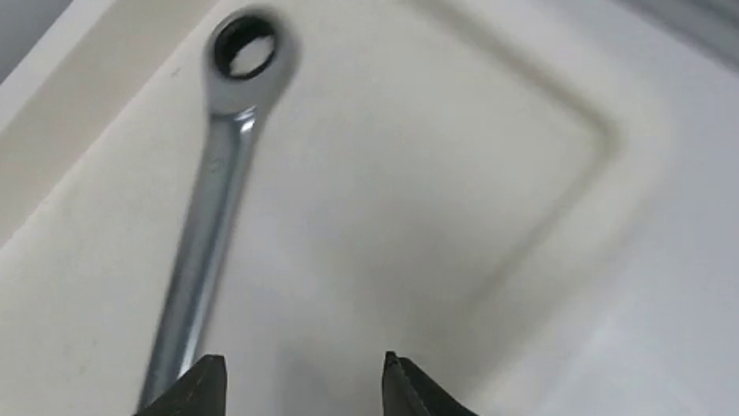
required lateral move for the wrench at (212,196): left
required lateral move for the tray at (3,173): left
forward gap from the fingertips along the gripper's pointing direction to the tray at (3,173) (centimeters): 11.2
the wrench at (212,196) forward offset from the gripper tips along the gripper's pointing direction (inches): 3.8
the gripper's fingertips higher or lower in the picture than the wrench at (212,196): lower
